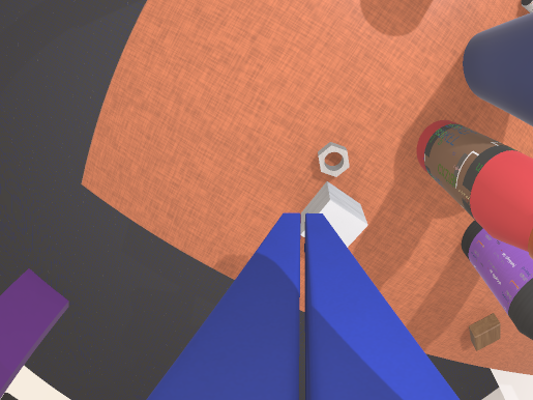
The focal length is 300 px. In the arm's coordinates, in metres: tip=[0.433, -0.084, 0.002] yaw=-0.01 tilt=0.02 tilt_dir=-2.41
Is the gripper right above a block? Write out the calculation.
Block: pixel (337, 212)
Going straight down, the gripper lands at: (304, 161)
Error right in the image ≈ 0.022 m
Error up in the image ≈ -0.023 m
Image right, in the arm's axes = (cos(yaw), sin(yaw)) = (cos(-0.01), sin(-0.01)) = (1.000, -0.010)
Image up, in the arm's axes = (-sin(yaw), cos(yaw)) = (0.010, 1.000)
Move = error right × image right + error up × image up = 0.022 × (1.000, -0.010) + (-0.023) × (0.010, 1.000) = (0.022, -0.023) m
New position = tip + move = (0.433, -0.084) + (0.022, -0.023) = (0.455, -0.107) m
Distance to move = √(0.022² + (-0.023)²) = 0.032 m
Lined up (within 0.02 m)? 0.032 ≥ 0.02, so no
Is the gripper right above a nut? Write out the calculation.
Nut: pixel (333, 168)
Going straight down, the gripper lands at: (304, 161)
Error right in the image ≈ 0.020 m
Error up in the image ≈ -0.003 m
Image right, in the arm's axes = (cos(yaw), sin(yaw)) = (cos(-0.01), sin(-0.01)) = (1.000, -0.010)
Image up, in the arm's axes = (-sin(yaw), cos(yaw)) = (0.010, 1.000)
Move = error right × image right + error up × image up = 0.020 × (1.000, -0.010) + (-0.003) × (0.010, 1.000) = (0.020, -0.003) m
New position = tip + move = (0.433, -0.084) + (0.020, -0.003) = (0.453, -0.087) m
Distance to move = √(0.020² + (-0.003)²) = 0.02022 m
Lined up (within 0.02 m)? 0.02022 ≥ 0.02, so no
